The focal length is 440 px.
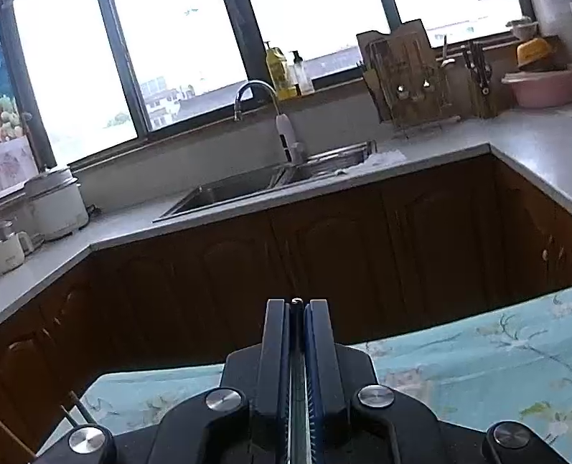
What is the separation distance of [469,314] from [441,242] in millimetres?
264

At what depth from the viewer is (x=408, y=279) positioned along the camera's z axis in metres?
1.273

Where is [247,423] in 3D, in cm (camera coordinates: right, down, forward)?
(-0.7, 3.7, 7.9)

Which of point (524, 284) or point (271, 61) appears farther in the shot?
point (271, 61)

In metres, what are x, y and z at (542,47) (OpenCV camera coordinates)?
(0.926, -0.646, 1.291)

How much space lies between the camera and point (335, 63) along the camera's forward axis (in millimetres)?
1683

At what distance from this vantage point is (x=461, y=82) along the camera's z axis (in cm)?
143.2

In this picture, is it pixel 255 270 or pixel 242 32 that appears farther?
pixel 242 32

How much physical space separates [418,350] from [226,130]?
4.726 ft

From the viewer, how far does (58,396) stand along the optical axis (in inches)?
45.50

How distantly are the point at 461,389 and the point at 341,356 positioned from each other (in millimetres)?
383

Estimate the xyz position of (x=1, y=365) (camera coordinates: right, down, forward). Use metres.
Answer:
(-0.760, 0.374, 0.968)

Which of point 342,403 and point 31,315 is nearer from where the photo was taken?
point 342,403

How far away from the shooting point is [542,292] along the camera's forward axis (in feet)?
2.960

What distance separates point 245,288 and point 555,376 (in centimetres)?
108.1

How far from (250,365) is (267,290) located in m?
1.278

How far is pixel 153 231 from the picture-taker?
1374mm

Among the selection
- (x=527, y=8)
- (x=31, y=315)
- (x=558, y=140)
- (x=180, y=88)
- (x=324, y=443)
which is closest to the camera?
(x=324, y=443)

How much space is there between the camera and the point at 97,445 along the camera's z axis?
6.6 centimetres

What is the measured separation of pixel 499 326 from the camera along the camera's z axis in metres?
0.482

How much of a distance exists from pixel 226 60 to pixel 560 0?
4.497 feet

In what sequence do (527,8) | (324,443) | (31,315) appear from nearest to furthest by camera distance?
(324,443) → (31,315) → (527,8)

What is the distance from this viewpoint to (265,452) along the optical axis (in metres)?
0.074
